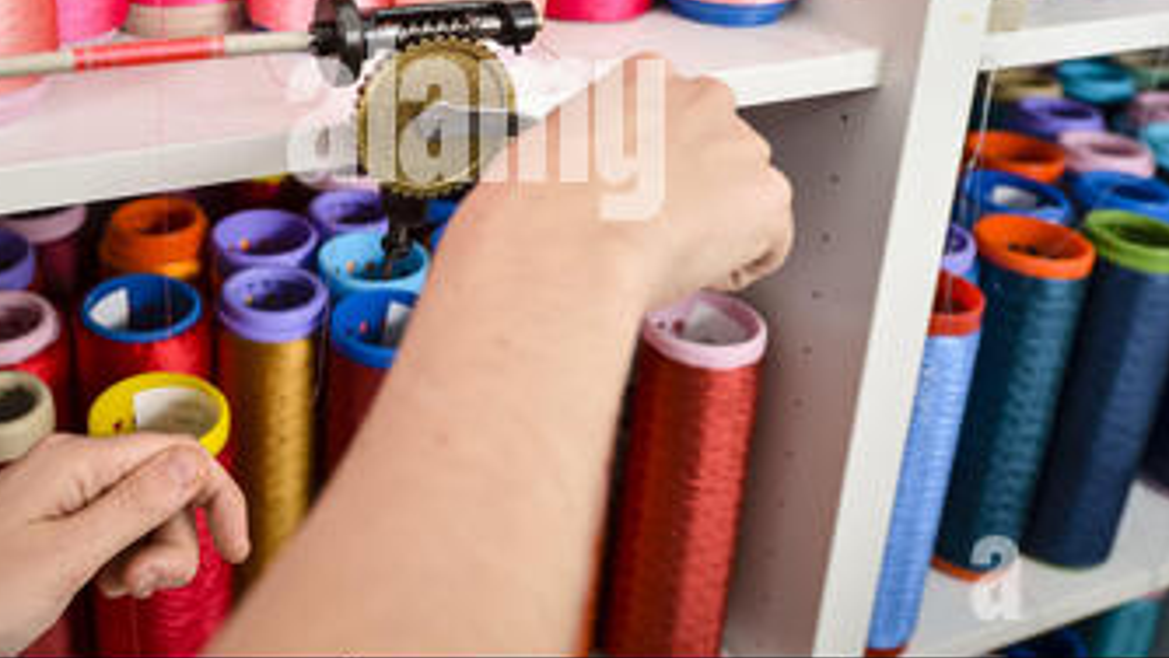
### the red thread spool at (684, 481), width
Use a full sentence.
The real width of the red thread spool at (684, 481) is roughly 0.048 metres.

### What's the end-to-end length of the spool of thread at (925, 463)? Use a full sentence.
The physical length of the spool of thread at (925, 463) comes to roughly 0.166 metres.

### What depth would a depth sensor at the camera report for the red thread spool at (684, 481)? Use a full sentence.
The depth of the red thread spool at (684, 481) is 0.660 metres.

